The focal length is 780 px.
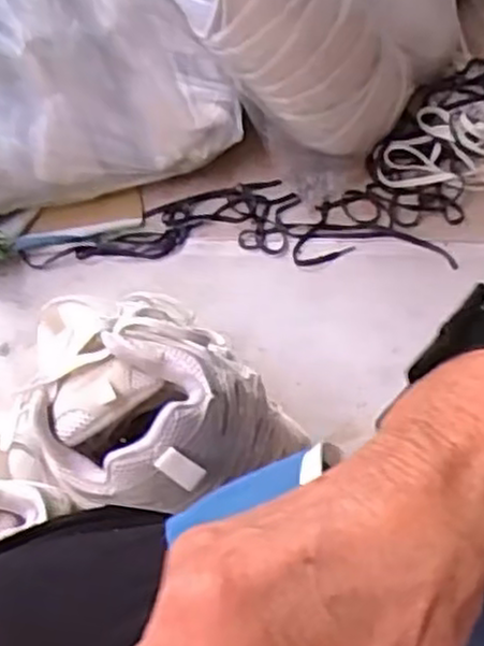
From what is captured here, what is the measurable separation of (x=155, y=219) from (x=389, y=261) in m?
0.301

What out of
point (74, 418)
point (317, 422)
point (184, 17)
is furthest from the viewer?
point (184, 17)

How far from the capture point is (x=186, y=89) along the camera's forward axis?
0.982m

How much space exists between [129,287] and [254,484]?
25.92 inches

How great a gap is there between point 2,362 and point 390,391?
43.1 cm

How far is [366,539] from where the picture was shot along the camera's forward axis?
18.1cm

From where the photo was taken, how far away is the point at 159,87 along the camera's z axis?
97.5cm

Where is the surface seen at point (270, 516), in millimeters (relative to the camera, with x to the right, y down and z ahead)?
(7, 49, 193)

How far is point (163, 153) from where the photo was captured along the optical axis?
1001 millimetres

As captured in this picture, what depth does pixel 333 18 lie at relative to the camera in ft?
2.979

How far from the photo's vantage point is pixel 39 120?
0.957 metres

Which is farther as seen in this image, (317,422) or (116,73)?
(116,73)

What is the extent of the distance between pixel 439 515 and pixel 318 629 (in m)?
0.039

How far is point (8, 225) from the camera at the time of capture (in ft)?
3.364

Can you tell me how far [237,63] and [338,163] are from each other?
169 mm

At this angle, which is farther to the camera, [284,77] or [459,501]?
[284,77]

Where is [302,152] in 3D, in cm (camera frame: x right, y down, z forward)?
(7.5, -20.5, 97.5)

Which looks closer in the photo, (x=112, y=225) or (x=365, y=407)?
(x=365, y=407)

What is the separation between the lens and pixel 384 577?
17.7 centimetres

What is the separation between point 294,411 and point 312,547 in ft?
2.064

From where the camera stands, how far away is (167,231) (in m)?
0.989

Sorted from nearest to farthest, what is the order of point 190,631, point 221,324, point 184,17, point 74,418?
point 190,631 → point 74,418 → point 221,324 → point 184,17

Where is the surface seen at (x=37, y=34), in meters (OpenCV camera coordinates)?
(-0.238, -0.333, 0.962)
